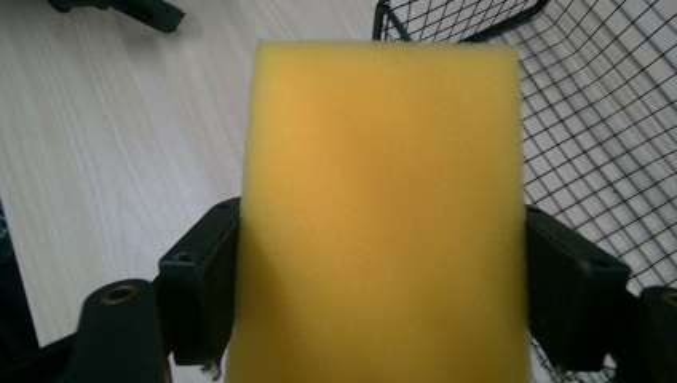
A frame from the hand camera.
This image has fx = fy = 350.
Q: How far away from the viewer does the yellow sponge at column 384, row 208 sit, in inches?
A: 3.2in.
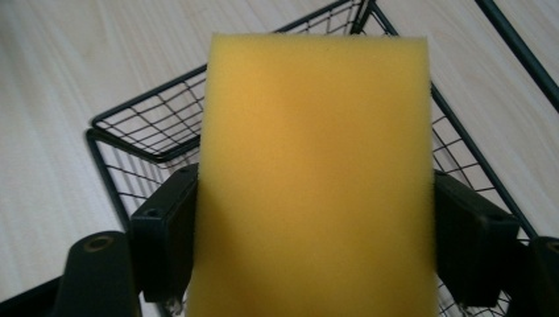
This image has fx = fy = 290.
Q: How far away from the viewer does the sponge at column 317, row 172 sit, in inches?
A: 3.2in.
